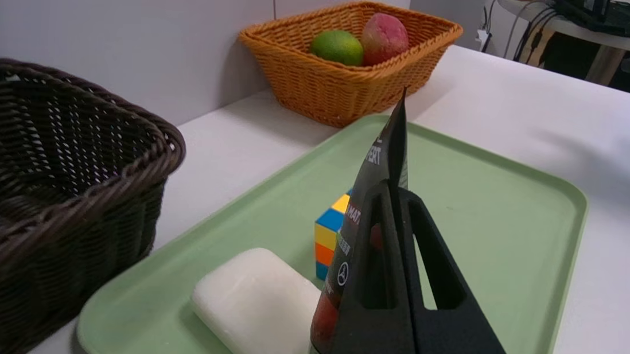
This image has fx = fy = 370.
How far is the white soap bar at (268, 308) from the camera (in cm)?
21.8
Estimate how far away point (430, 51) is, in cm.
45.5
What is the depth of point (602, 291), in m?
0.294
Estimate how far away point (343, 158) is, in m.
0.402
